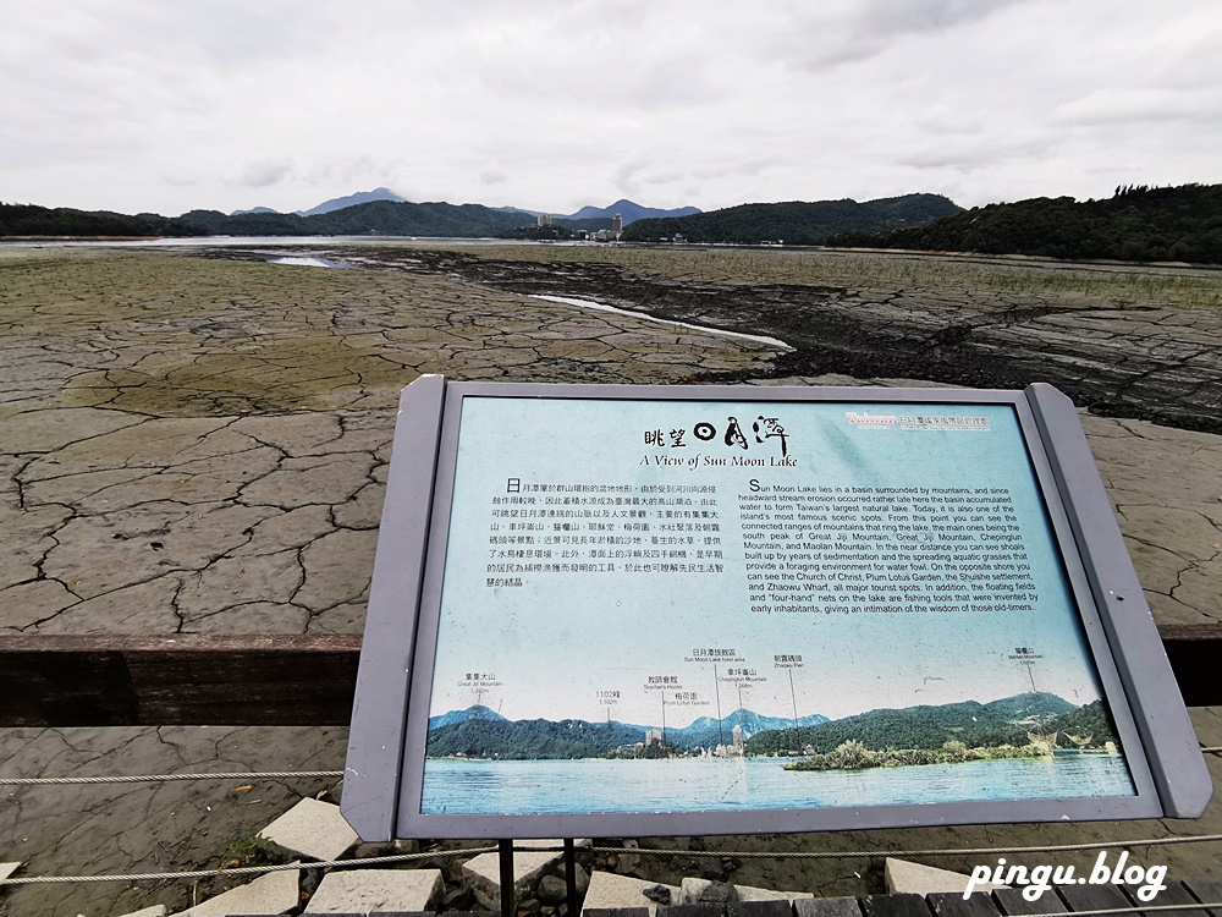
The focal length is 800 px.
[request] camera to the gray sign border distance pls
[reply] ~105.1 cm
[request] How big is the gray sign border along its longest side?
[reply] ~102.0 cm
